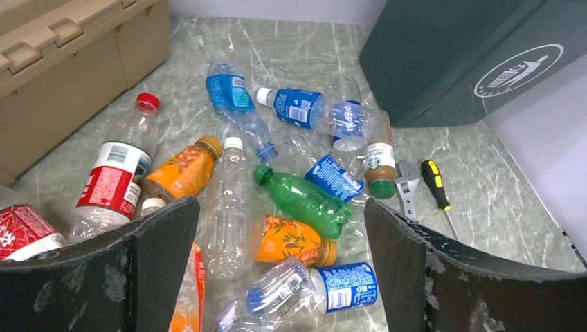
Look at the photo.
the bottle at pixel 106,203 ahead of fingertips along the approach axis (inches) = 4.1
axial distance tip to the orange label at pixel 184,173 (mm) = 160
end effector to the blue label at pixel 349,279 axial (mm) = 53
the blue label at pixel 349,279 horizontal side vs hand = right
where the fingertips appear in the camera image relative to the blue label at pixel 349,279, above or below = above
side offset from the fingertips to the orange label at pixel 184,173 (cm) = 13.8 to the left
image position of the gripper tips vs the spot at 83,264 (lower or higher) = higher
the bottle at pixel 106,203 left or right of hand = left
